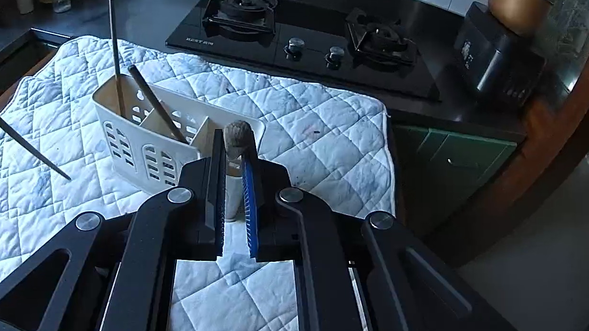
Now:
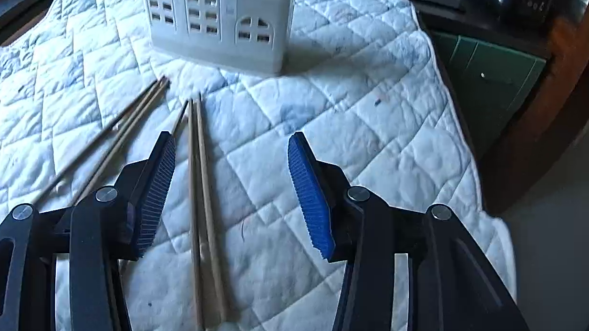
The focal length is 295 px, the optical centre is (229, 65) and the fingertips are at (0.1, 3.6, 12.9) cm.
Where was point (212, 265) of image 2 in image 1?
out of view
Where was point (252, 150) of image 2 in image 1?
[203, 297]
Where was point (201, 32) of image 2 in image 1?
[160, 181]
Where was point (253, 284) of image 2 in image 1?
out of view
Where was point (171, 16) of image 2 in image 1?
[131, 160]
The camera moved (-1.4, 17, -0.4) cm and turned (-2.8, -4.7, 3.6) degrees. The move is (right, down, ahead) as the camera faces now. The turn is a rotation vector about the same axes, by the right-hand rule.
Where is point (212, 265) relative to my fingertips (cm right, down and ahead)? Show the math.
Same point in image 1: out of view, so can't triangulate
Depth by eye: about 18.3 cm
Right of the camera: about -1.3 cm
Down from the camera: about 15.0 cm
Offset = (right, down, depth) - fingertips = (-1.3, 15.0, 18.3) - (0.1, 3.6, 12.9) = (-1.4, 11.4, 5.4) cm
Would closing now pinch that exact spot? no
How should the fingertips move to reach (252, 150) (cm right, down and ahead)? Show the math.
Same point in image 1: (203, 297)
Lens distortion: too large to triangulate
Depth by eye: about 27.3 cm
Right of the camera: about 2.2 cm
Down from the camera: about 8.1 cm
Offset = (right, down, depth) - fingertips = (2.2, 8.1, 27.3) - (0.1, 3.6, 12.9) = (2.1, 4.5, 14.4) cm
Would closing now pinch that exact spot? no
